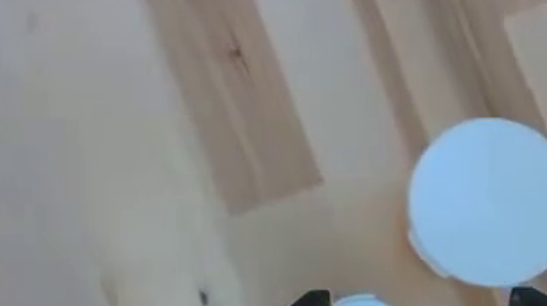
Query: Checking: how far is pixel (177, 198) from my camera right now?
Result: Around 0.224 m.
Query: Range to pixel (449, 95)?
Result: Around 0.217 m.
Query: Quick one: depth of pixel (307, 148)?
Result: Around 0.221 m.
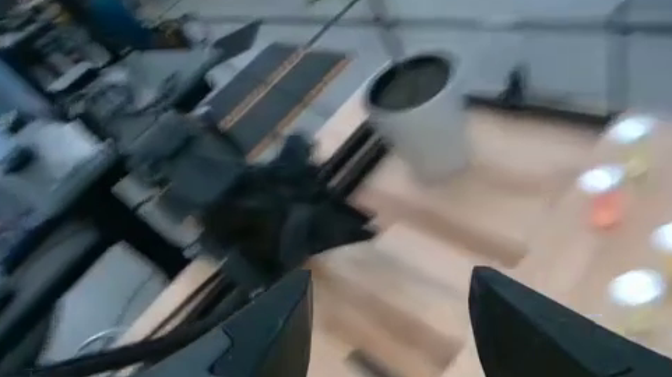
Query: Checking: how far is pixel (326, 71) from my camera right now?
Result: Around 2.457 m.
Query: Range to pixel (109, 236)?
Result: Around 0.884 m.
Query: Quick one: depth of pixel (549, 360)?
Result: Around 0.067 m.
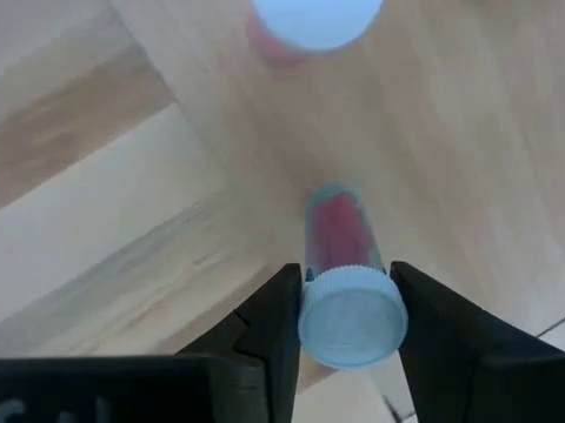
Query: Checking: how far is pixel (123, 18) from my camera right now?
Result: Around 0.124 m.
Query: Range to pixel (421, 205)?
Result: Around 0.153 m.
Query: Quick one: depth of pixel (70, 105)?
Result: Around 0.171 m.
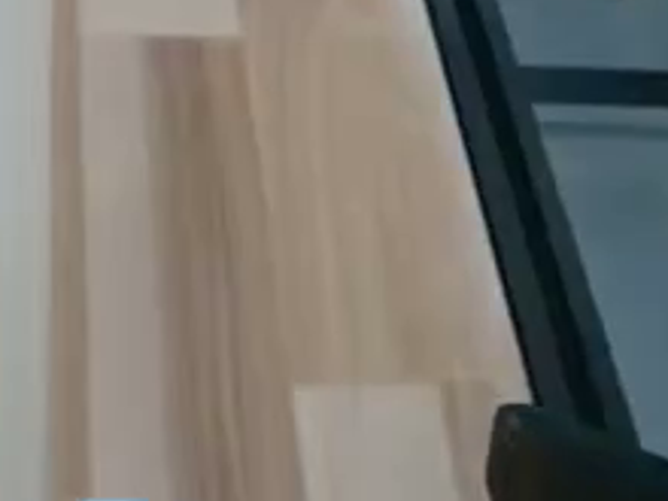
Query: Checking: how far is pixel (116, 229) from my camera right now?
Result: Around 0.224 m.
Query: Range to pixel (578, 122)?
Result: Around 1.459 m.
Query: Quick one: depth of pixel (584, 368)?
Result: Around 0.237 m.
